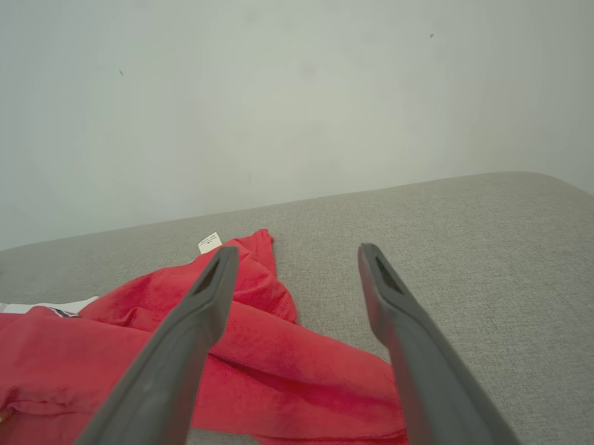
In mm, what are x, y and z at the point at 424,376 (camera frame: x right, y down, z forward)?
(28, 34, 63)

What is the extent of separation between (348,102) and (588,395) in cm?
54.1

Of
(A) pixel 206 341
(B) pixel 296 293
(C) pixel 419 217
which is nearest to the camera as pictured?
(A) pixel 206 341

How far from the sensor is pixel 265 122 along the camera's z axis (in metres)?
0.61

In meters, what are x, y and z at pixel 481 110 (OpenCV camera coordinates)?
(0.345, -0.210, 0.563)

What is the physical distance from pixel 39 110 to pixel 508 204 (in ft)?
2.80

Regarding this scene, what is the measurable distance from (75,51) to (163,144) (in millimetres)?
219

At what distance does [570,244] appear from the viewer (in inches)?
10.30

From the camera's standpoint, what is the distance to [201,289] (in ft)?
0.29

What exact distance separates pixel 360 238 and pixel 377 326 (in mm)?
249

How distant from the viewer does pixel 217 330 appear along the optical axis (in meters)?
0.09

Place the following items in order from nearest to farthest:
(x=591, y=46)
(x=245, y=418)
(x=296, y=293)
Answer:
(x=245, y=418), (x=296, y=293), (x=591, y=46)

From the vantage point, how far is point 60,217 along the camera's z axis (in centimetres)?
73.6

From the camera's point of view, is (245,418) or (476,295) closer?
(245,418)

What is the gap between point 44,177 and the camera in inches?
27.51

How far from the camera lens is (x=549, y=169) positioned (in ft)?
1.94

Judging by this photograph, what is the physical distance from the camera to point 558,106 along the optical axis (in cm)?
54.4

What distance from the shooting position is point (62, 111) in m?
0.64

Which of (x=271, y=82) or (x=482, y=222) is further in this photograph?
(x=271, y=82)

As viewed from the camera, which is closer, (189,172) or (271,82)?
(271,82)

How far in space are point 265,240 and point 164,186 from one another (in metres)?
0.44

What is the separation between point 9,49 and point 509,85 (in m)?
0.94

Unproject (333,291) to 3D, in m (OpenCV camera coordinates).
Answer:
(0.033, 0.061, 0.261)
